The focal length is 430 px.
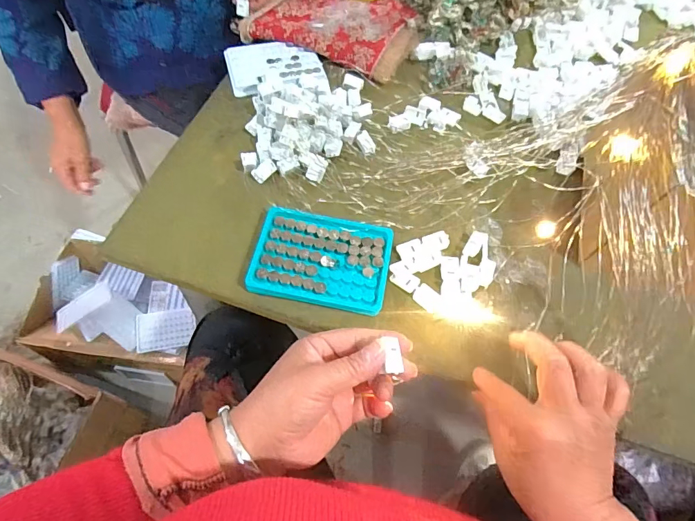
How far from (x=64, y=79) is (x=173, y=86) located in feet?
0.59

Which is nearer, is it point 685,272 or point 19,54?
point 685,272

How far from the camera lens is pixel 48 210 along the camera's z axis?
1342mm

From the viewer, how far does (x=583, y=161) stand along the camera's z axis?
39.9 cm

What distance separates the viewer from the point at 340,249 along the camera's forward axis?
435mm

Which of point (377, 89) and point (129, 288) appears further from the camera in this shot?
point (129, 288)

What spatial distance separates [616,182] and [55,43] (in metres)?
0.80

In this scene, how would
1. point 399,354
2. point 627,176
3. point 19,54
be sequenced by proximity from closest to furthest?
point 399,354 < point 627,176 < point 19,54

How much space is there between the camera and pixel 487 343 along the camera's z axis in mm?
411

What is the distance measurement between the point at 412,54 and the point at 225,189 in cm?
34.1

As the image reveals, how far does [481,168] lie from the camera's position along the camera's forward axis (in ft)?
1.47

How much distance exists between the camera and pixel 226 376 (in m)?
0.51

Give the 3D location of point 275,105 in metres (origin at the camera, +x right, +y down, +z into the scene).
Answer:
(-0.082, -0.175, 0.485)

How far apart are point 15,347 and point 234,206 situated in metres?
0.96

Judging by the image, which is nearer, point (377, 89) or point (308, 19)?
point (377, 89)

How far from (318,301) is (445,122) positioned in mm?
310

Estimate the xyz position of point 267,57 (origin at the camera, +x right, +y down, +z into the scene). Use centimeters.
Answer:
(-11.4, -28.9, 61.0)

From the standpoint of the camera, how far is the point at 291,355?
0.34 metres

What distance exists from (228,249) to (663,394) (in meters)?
0.43

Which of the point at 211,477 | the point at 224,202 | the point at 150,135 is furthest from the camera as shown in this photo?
the point at 150,135

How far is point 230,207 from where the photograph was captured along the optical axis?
0.48m

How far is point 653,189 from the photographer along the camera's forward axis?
359 millimetres

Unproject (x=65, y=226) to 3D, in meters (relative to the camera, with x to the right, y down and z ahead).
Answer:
(-0.907, -0.109, 1.335)
